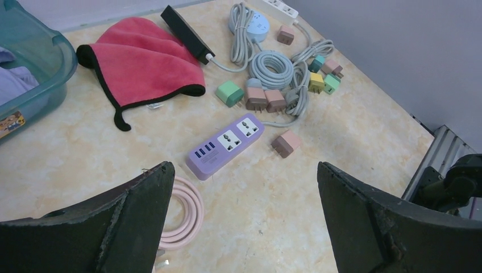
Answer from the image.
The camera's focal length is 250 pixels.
gripper aperture needed for the plug seen at <286, 142>? A rough figure will do.

That'd be about 5 centimeters.

How much is the width of the purple power strip seen at <215, 153>? A rough figure will do.

That'd be about 5 centimeters.

Is it the socket seen at <288, 14> or the purple power strip seen at <215, 153> that's farther from the camera?

The more distant is the socket.

